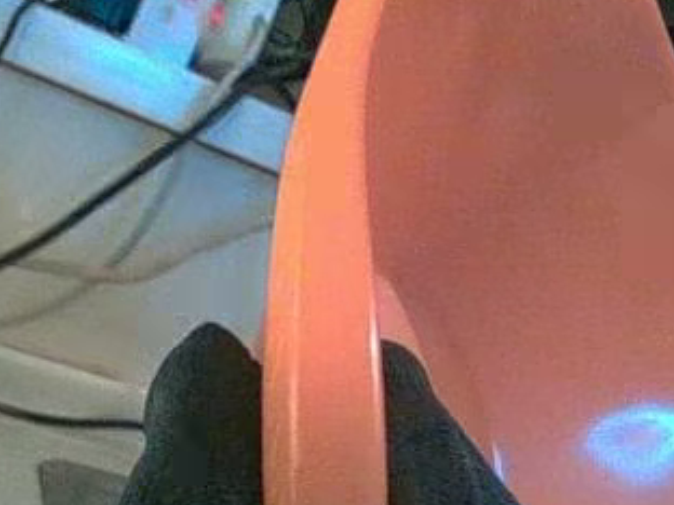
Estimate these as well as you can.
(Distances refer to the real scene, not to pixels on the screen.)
Measure how far the point at x=255, y=39 and the point at x=636, y=186 are from each other. Tell me briefly.
Answer: About 13.9 inches apart.
Which of the point at x=141, y=253 and the point at x=636, y=186 is the camera farther from? Tell me briefly.
Answer: the point at x=141, y=253
Guess how far the point at x=83, y=48 is from the lens. Tell me briefly.
Answer: Close to 19.1 inches.
Distance of the point at x=83, y=48 relative to the point at x=141, y=253? Tell me briefly.
Answer: About 4.9 inches apart.
